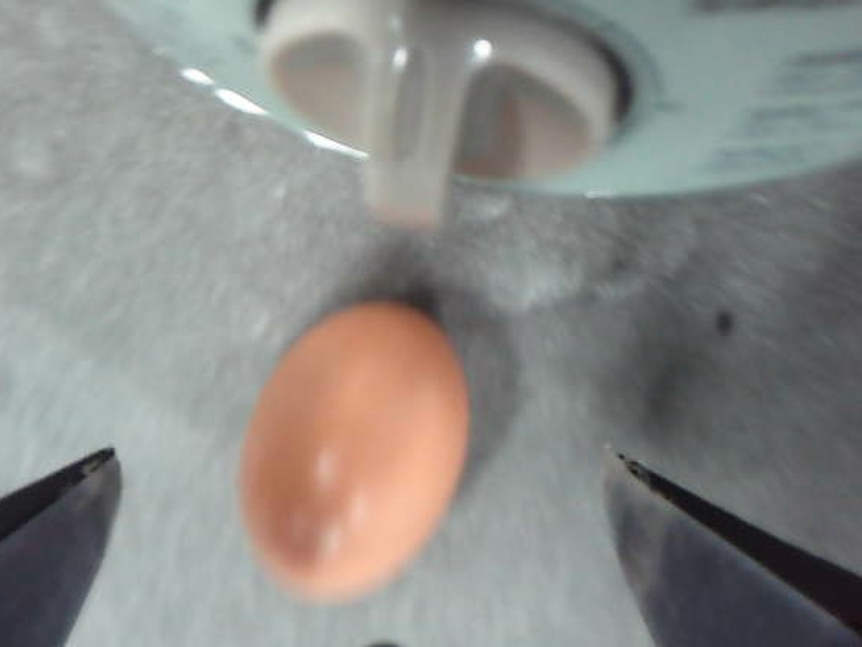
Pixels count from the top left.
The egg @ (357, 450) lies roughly 9 millimeters from the fingertips.
